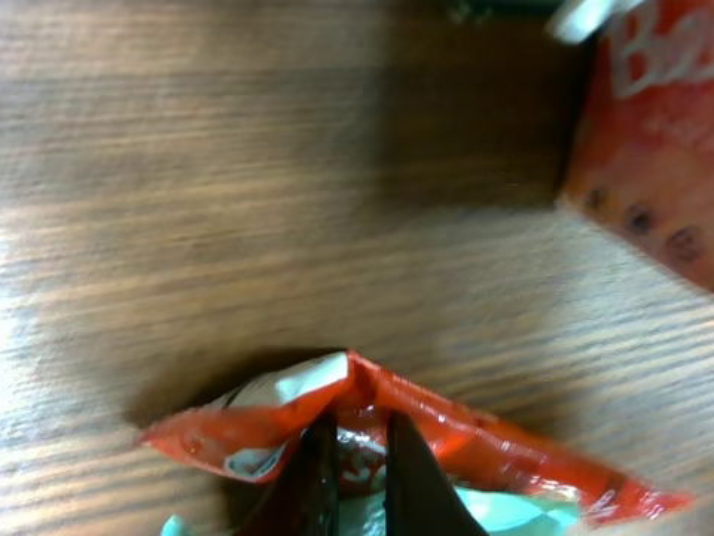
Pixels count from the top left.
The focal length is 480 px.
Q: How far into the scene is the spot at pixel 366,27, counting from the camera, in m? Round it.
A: Approximately 0.06 m.
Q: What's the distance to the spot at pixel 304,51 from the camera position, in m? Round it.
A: Approximately 0.06 m.
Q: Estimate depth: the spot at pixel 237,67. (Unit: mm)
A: Approximately 61 mm.
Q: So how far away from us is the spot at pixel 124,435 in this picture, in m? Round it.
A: Approximately 0.08 m.
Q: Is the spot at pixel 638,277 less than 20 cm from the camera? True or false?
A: True.
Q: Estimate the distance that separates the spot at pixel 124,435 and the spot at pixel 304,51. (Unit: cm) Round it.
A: Approximately 7 cm.
